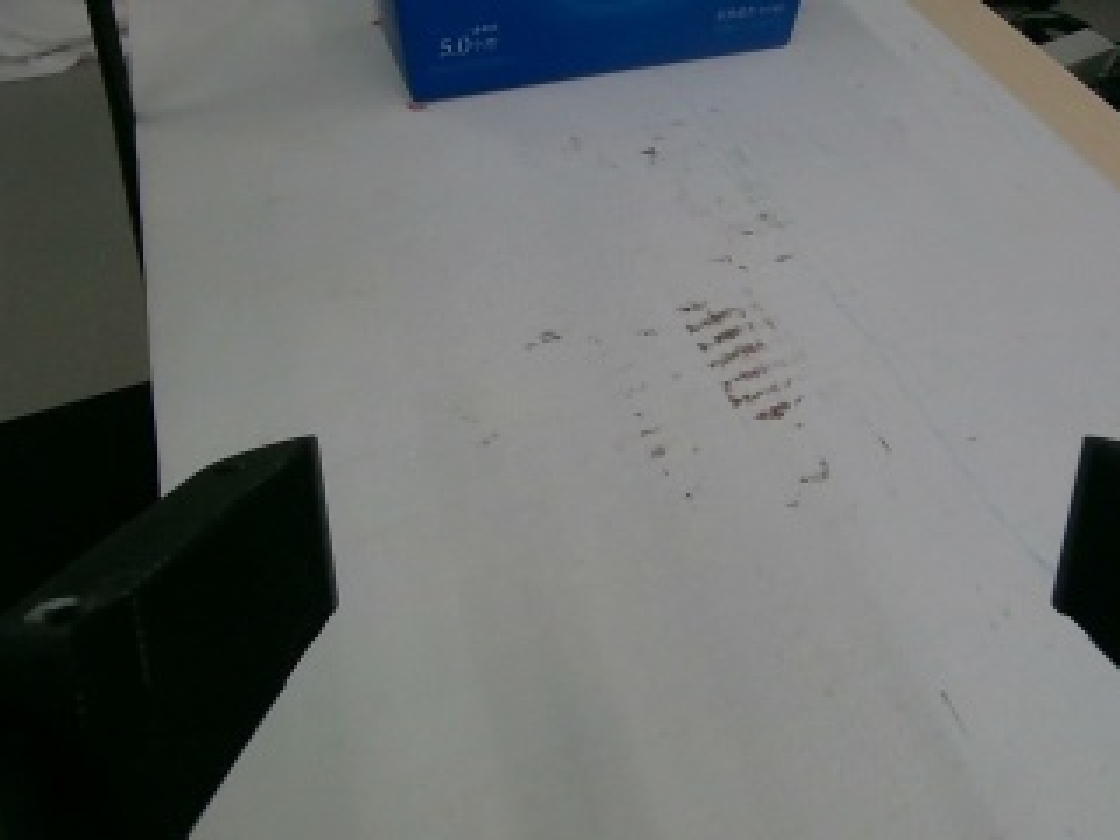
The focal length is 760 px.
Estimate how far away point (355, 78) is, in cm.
44.3
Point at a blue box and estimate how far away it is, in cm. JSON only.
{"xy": [474, 43], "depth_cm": 41.5}
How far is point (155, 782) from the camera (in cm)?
6.2
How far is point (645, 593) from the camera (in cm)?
27.5
